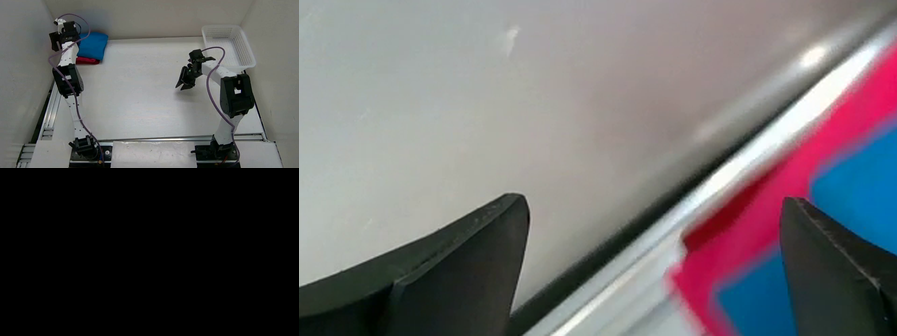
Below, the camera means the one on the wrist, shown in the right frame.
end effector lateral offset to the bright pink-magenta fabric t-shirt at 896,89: right 96mm
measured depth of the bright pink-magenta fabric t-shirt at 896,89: 211mm
